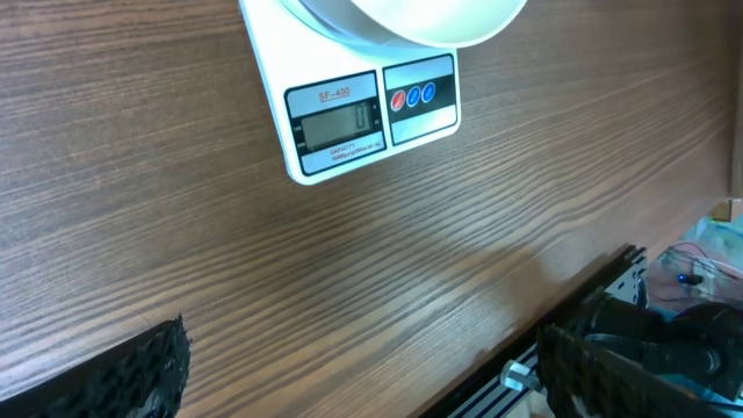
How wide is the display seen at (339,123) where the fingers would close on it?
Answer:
19 mm
